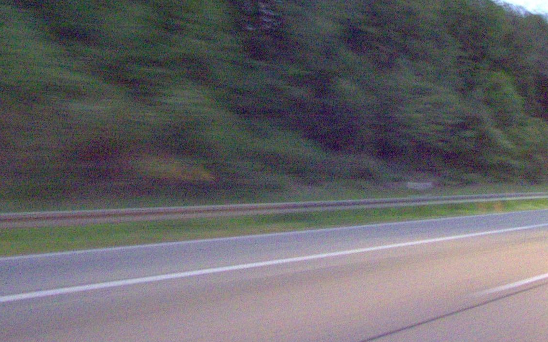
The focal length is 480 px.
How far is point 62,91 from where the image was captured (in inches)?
837

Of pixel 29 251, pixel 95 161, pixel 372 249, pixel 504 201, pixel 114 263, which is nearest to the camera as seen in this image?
pixel 114 263

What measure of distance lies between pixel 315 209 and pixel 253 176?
904 centimetres

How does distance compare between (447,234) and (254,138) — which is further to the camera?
(254,138)

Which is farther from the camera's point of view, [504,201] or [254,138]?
[254,138]

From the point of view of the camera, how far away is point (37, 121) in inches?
789

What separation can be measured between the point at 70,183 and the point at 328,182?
48.1ft

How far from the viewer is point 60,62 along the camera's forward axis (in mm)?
25129

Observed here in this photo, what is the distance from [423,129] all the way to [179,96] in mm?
19411

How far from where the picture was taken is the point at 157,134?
2231 centimetres

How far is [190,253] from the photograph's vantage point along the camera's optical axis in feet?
32.2

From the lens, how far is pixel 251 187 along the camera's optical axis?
21342mm

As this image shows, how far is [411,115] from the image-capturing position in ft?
113

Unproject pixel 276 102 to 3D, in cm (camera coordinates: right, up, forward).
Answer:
(23, 437, 3219)

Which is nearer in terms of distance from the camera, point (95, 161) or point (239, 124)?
point (95, 161)

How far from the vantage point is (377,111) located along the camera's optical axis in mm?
33498

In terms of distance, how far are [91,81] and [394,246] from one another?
54.5 feet

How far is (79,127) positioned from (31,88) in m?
2.40

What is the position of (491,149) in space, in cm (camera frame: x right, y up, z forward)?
(1730, 170, 3622)

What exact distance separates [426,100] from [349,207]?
22341mm

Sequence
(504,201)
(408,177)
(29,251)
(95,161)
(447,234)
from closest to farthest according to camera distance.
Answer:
(29,251)
(447,234)
(504,201)
(95,161)
(408,177)

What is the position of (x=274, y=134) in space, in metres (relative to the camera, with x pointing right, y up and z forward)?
(0.11, 2.21, 30.11)

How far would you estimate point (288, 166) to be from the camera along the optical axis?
26504 mm
